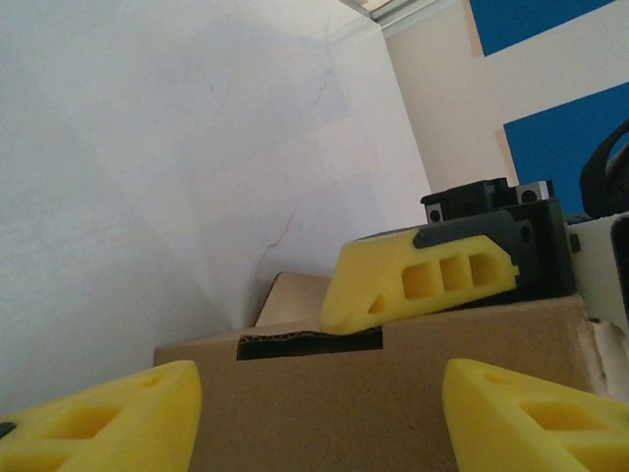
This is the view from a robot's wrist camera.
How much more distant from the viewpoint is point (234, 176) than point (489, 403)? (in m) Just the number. 0.168
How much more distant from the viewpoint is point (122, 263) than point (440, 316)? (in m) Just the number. 0.058
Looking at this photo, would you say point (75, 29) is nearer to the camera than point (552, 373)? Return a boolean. False
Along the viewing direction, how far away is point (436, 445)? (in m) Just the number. 0.100
